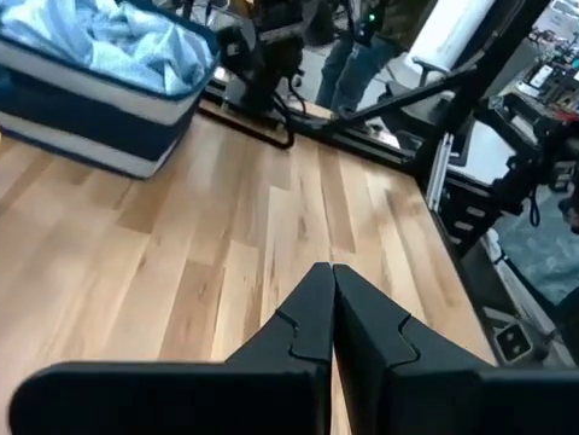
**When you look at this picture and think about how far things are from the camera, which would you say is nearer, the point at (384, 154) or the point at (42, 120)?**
the point at (42, 120)

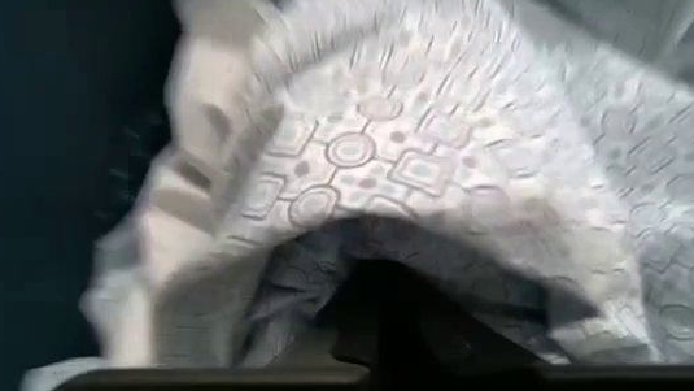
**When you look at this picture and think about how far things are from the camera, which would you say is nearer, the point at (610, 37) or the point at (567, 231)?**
the point at (567, 231)

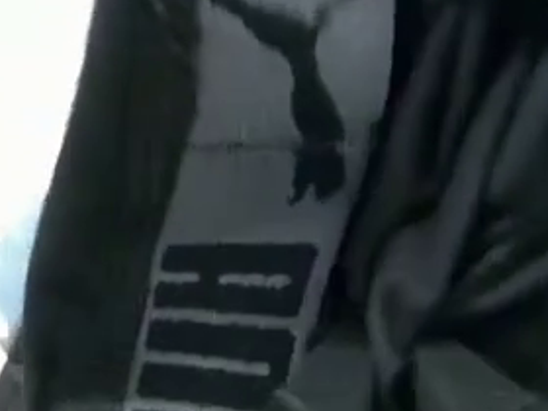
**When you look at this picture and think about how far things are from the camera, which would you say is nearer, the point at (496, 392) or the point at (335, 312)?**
the point at (496, 392)

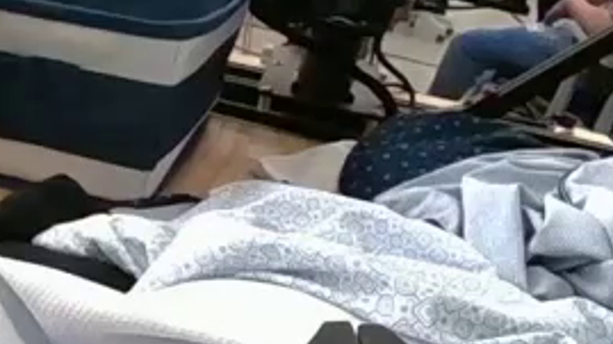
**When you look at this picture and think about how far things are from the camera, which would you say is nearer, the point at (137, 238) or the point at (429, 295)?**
the point at (429, 295)

